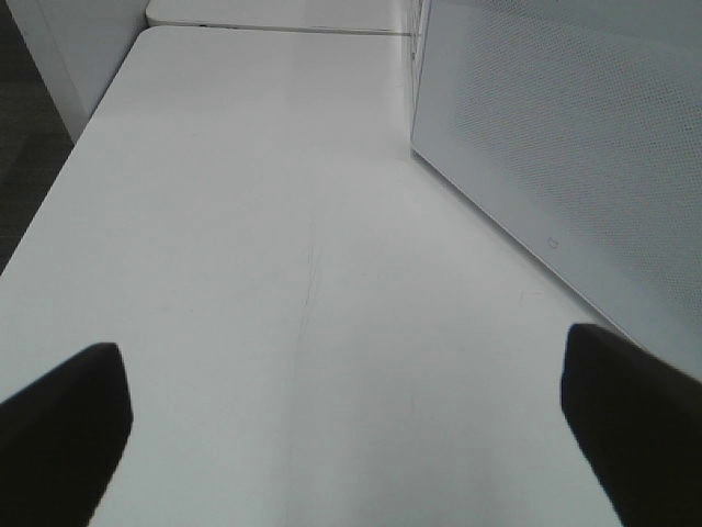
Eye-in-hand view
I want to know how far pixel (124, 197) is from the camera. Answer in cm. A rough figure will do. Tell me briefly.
Around 53 centimetres.
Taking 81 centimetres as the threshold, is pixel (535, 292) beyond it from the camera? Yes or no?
no
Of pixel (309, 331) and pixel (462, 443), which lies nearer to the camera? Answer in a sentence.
Pixel (462, 443) is closer to the camera.
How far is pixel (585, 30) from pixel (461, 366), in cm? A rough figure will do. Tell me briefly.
About 24 centimetres.
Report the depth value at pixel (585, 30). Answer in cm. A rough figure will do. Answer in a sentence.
The camera is 34 centimetres from pixel (585, 30).
